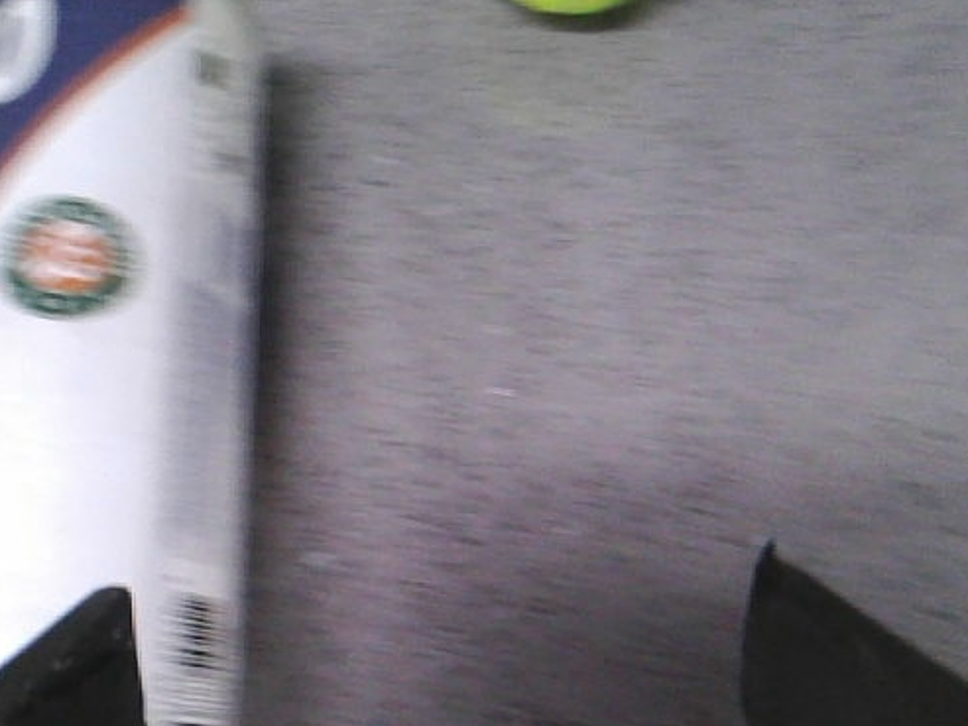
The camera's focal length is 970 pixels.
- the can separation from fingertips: 0.119 metres
